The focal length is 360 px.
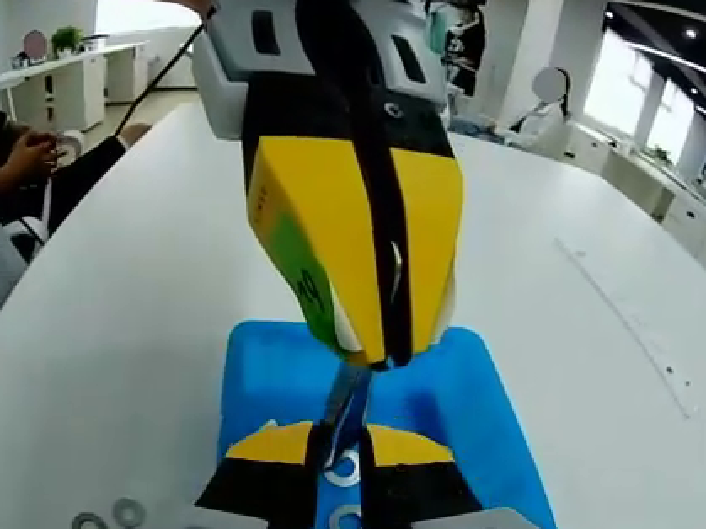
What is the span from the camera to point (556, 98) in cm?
176.0

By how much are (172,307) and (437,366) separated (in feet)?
0.558

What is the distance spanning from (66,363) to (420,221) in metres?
0.213

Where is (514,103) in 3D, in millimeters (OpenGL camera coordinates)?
(1972, 1949, -3692)

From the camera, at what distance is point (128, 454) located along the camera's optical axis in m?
0.130

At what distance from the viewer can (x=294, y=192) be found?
0.224 feet

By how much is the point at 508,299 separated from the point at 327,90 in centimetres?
26.8

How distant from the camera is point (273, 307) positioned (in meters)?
0.236

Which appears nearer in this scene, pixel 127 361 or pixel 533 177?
pixel 127 361

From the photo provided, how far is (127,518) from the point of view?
105 millimetres

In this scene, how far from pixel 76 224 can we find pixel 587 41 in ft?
15.679

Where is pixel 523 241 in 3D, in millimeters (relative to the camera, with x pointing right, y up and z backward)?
(204, 27, -393)

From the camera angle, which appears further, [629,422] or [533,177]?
[533,177]

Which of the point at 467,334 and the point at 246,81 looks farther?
the point at 467,334

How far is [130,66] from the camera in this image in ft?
9.476

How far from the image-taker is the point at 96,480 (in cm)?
11.3

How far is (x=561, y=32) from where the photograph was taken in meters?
2.836
